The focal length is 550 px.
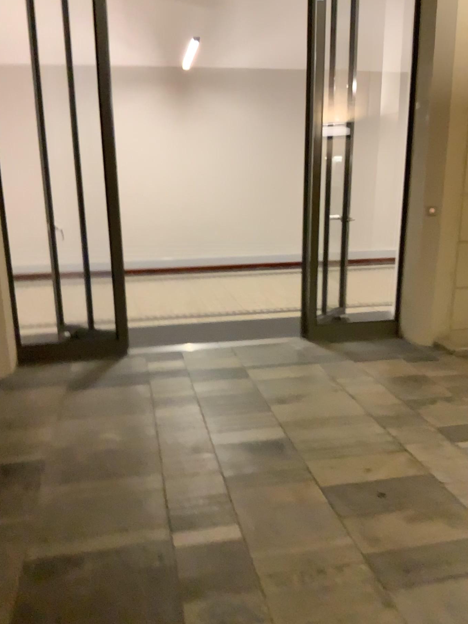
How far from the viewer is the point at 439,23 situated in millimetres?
4333

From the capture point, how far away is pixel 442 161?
4483 mm

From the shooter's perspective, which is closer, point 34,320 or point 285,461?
point 285,461

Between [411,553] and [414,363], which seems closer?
[411,553]

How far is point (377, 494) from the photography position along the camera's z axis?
266cm

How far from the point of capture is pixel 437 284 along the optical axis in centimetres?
475

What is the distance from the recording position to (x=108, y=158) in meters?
4.36

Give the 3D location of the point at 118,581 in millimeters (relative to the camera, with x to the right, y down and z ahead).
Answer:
(-440, 1033, 2109)

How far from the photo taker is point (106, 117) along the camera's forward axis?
434cm

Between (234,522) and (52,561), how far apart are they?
776 mm

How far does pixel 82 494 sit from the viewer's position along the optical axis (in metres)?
2.68

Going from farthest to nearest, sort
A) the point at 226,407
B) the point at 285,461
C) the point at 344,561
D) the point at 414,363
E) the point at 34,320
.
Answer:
the point at 34,320 > the point at 414,363 > the point at 226,407 > the point at 285,461 > the point at 344,561

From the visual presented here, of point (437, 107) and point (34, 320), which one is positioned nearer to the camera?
point (437, 107)

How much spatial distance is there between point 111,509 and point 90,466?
439 millimetres

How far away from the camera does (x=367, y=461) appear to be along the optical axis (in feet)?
9.75

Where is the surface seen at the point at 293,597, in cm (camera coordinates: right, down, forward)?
(22, 105, 202)

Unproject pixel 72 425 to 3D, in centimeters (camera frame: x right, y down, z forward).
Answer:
(-100, 70, 342)

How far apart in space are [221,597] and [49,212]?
2.85 metres

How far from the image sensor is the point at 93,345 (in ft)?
15.9

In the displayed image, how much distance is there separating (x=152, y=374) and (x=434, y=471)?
2.22 meters

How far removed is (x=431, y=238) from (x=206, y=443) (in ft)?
9.00

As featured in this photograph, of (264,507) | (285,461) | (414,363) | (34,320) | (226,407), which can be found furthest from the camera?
(34,320)

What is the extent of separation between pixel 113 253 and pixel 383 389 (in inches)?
93.7
